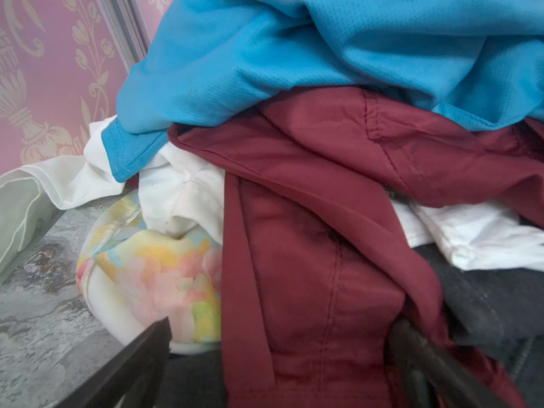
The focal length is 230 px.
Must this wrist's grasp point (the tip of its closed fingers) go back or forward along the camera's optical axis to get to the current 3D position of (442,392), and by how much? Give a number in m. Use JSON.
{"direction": "back", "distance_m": 0.030}

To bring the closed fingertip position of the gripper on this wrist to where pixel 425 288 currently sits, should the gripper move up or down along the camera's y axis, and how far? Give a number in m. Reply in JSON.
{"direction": "up", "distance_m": 0.022}

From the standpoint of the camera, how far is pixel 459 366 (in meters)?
0.065

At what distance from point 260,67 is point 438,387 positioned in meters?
0.135

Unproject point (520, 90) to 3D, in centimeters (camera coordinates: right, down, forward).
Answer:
(13.7, -5.8, 11.9)

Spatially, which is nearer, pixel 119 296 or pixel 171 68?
pixel 119 296

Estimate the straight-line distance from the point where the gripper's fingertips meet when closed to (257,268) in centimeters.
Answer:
2.6

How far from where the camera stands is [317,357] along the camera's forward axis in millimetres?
88

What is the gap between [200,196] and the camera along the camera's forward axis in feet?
0.429

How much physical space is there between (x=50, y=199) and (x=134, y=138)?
0.361ft

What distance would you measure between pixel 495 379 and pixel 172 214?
15.0 centimetres

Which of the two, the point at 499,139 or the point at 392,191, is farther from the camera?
the point at 499,139

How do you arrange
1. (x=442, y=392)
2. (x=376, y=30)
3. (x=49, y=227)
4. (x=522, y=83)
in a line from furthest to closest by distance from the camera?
(x=49, y=227) > (x=522, y=83) > (x=376, y=30) > (x=442, y=392)

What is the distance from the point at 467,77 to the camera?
137 mm

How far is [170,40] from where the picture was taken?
0.160 m

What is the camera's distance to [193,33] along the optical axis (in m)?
0.144

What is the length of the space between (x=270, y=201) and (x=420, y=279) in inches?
2.59

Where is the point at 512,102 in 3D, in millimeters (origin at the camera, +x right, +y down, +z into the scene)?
(135, -53, 121)

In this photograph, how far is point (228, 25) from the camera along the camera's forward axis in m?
0.128

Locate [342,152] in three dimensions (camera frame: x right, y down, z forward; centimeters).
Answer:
(3.6, -2.5, 11.5)

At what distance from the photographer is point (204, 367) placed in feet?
0.335

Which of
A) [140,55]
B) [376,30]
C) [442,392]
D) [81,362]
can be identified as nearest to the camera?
[442,392]

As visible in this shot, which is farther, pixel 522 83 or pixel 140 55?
pixel 140 55

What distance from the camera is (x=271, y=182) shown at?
10.0 centimetres

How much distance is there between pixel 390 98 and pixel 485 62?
6.2 cm

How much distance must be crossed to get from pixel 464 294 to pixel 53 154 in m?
0.399

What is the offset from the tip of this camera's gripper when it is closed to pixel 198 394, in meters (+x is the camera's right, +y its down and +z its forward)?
(-0.033, 0.024, 0.002)
